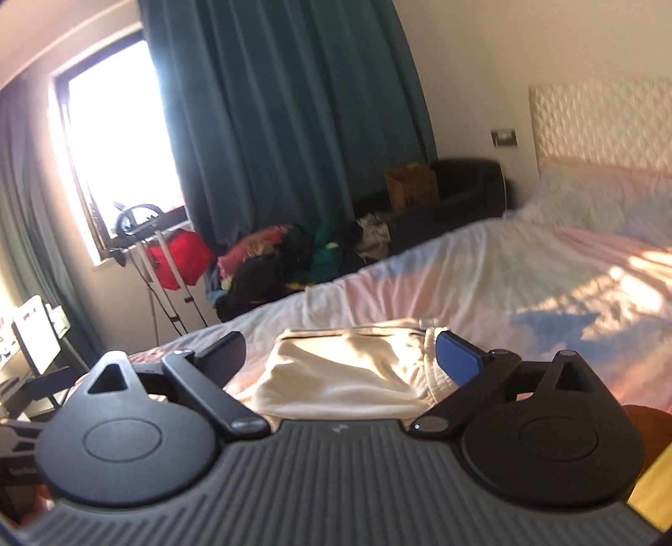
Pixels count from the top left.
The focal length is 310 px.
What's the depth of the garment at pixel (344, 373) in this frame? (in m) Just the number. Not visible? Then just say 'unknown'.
0.499

